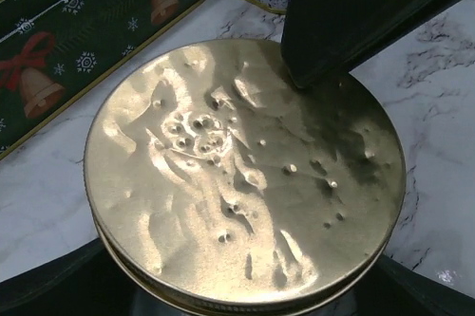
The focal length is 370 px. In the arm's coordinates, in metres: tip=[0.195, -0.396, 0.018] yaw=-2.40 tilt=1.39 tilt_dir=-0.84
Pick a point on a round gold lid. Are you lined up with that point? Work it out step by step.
Round gold lid: pixel (248, 192)
Going straight down, the gripper lands at: (246, 253)
Gap right in the picture ≈ 0.000 m
Gap up in the picture ≈ -0.008 m, ignoring height (the point only appears above the landing spot because of the viewpoint)
Picture right, in the arm's axes = (cos(yaw), sin(yaw)) = (cos(-2.40), sin(-2.40)) = (-0.737, -0.675)
Picture up, in the arm's axes = (-sin(yaw), cos(yaw)) = (0.675, -0.737)
Move = gap right × picture right + gap up × picture up = 0.000 × (-0.737, -0.675) + (-0.008) × (0.675, -0.737) = (-0.005, 0.006) m
Target = tip + move = (0.195, -0.396) + (-0.005, 0.006) = (0.190, -0.390) m
Distance to move = √((-0.005)² + 0.006²) = 0.008 m
Lined up (within 0.02 m)? 0.008 < 0.02, so yes
